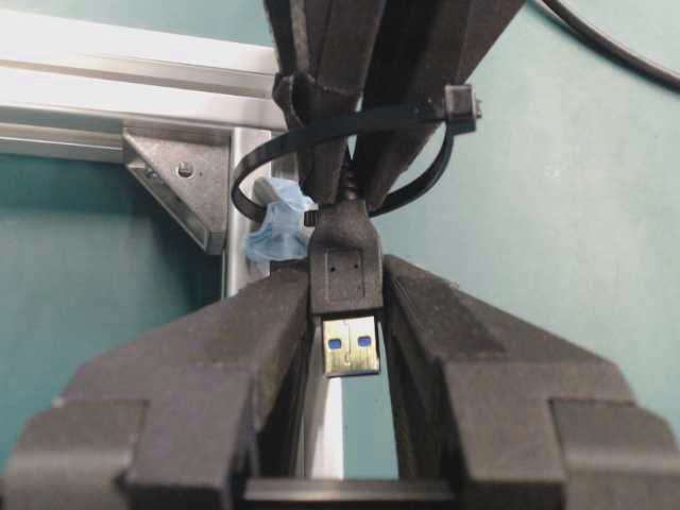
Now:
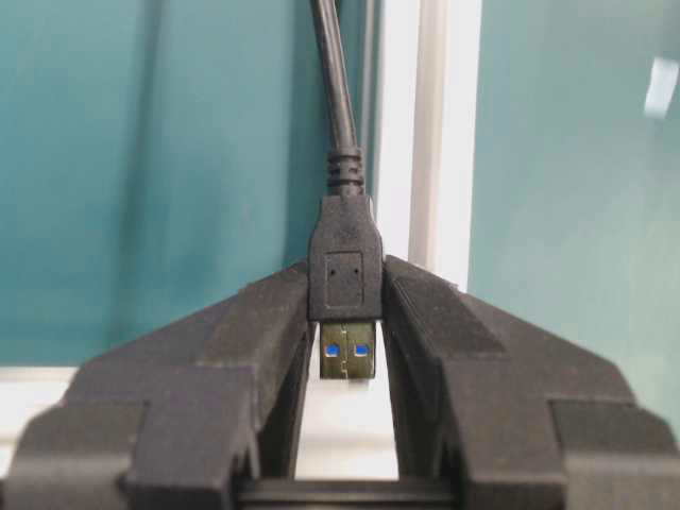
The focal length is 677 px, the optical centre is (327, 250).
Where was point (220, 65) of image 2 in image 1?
out of view
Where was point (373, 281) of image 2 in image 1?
moved
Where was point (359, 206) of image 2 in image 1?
moved
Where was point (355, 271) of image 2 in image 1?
moved
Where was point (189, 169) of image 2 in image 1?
out of view
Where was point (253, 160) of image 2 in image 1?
out of view
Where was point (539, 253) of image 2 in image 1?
out of view
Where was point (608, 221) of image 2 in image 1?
out of view
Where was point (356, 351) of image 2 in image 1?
moved
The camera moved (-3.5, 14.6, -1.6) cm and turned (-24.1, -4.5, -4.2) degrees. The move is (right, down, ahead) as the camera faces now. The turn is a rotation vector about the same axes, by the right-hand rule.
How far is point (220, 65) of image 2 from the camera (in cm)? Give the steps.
Match in image 1: out of view, so can't triangulate
Depth by eye ≈ 20.1 cm
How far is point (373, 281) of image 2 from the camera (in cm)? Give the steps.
Match in image 1: it moved, so can't triangulate
Depth by eye ≈ 12.5 cm
